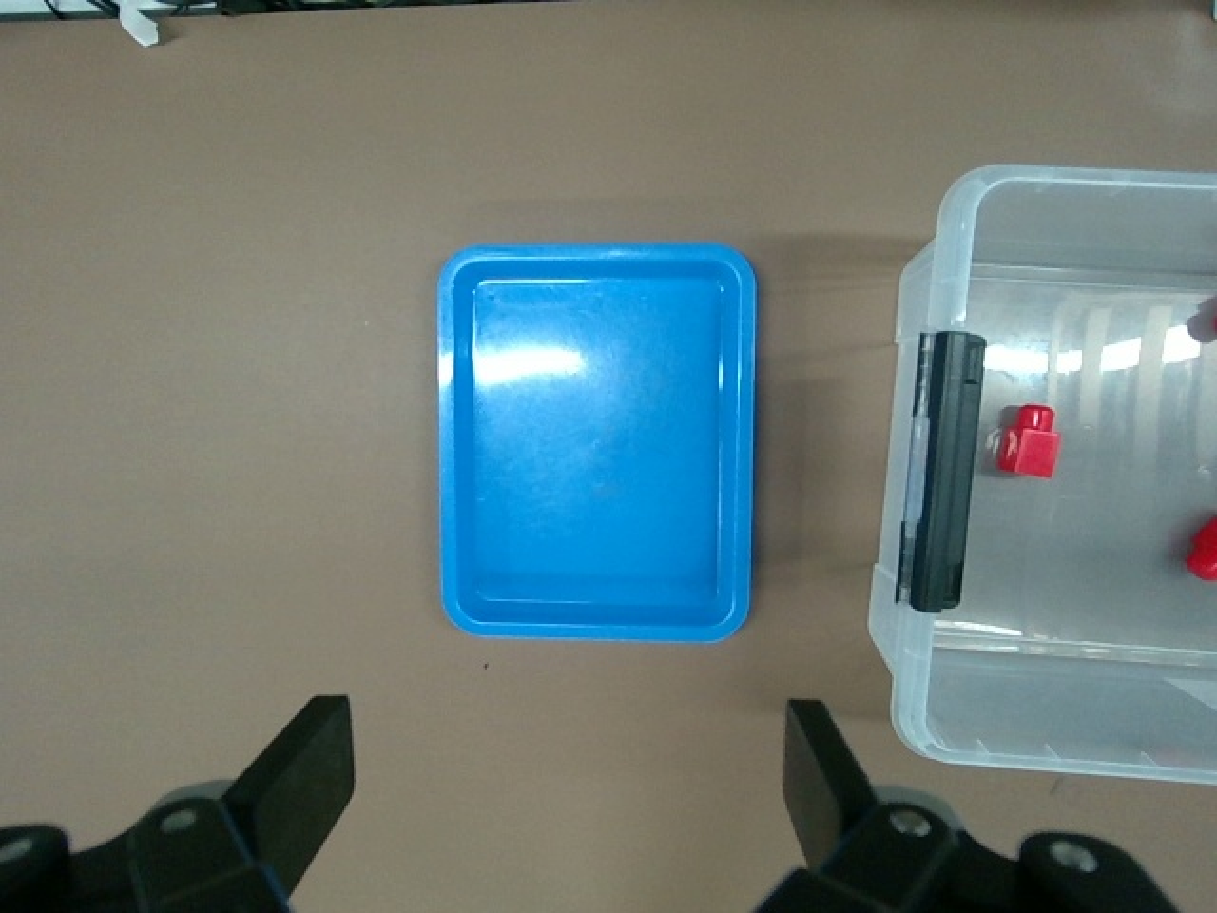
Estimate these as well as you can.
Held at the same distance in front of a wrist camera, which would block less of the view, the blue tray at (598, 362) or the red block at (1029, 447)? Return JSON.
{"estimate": "the red block"}

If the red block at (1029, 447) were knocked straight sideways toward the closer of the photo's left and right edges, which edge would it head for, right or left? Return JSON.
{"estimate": "right"}

